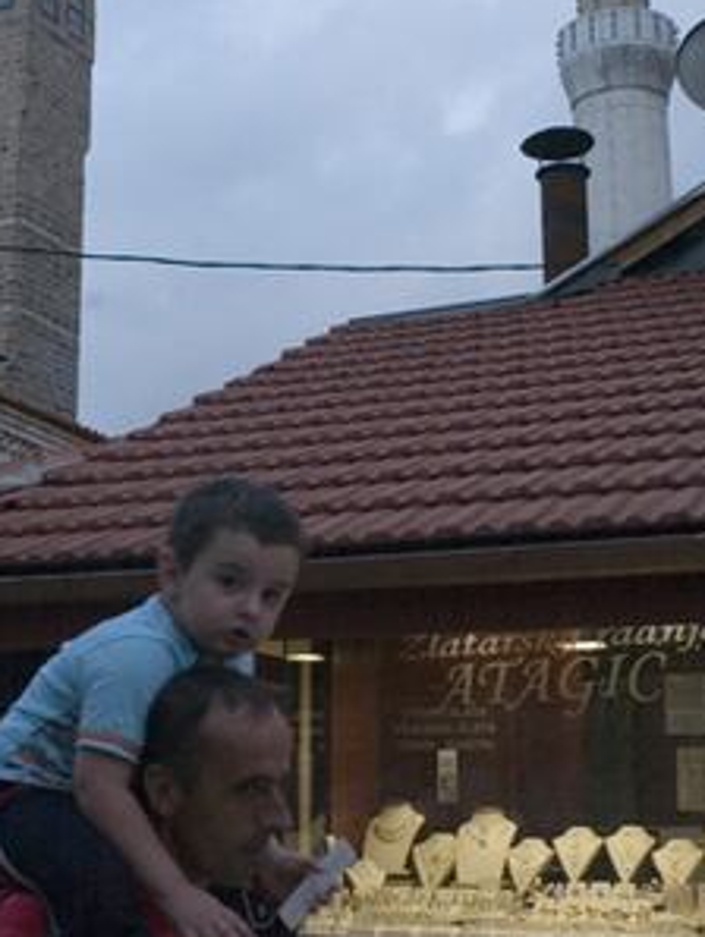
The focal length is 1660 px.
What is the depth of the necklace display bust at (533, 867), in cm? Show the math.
Opposite edges: (524, 837), (524, 897)
Actual span: about 22.0 cm
Apparent span = 897 - 837 = 60 px
Depth = focal length * actual span / apparent span = 1660 * 22.0 / 60 = 608.7 cm
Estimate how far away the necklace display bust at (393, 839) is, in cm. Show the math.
Opposite edges: (412, 804), (384, 876)
Actual span: about 29.0 cm
Apparent span = sqrt((412 - 384)^2 + (876 - 804)^2) = 77 px
Depth = focal length * actual span / apparent span = 1660 * 29.0 / 77 = 625.2 cm
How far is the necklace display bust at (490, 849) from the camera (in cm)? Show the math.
Opposite edges: (486, 808), (486, 890)
Actual span: about 30.7 cm
Apparent span = 890 - 808 = 82 px
Depth = focal length * actual span / apparent span = 1660 * 30.7 / 82 = 621.5 cm
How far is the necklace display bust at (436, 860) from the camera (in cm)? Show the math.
Opposite edges: (434, 831), (434, 890)
Actual span: about 22.0 cm
Apparent span = 890 - 831 = 59 px
Depth = focal length * actual span / apparent span = 1660 * 22.0 / 59 = 619.0 cm
